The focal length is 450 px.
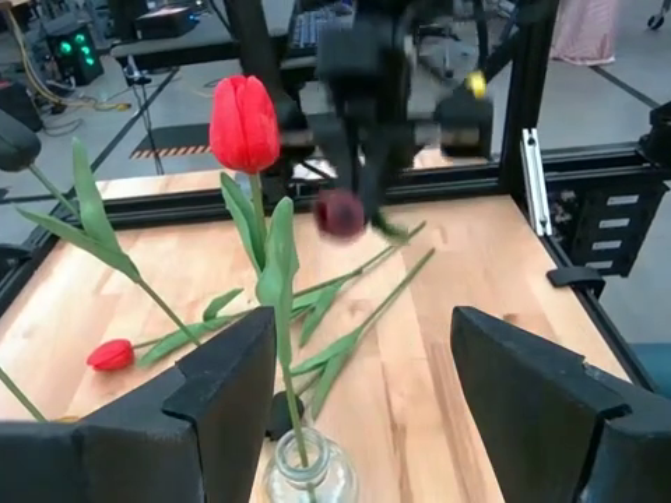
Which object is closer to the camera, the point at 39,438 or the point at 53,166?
the point at 39,438

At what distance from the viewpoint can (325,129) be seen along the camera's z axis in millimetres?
354

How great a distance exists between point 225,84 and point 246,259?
0.437 m

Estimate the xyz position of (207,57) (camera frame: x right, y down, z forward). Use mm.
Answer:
(-330, -499, 1157)

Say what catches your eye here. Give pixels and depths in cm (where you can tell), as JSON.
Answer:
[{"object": "clear vase", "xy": [299, 468]}, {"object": "red tulip", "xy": [243, 125], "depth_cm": 21.7}]

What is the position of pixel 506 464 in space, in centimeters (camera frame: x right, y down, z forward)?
(3.1, 3.9, 8.2)

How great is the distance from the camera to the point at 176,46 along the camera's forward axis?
112.7cm

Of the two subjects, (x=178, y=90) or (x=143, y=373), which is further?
(x=178, y=90)

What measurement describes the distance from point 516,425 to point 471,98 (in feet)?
0.937

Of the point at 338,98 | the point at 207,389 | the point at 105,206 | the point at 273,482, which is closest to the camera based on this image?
the point at 207,389

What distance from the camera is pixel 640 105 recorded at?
2.865 m

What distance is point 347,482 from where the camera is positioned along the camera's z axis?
28.9 centimetres

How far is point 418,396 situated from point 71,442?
43.7 centimetres

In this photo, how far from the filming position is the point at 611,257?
0.765 meters

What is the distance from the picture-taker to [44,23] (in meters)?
4.183

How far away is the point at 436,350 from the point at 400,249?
179mm

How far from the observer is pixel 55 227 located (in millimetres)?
315

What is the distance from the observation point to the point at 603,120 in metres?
2.755
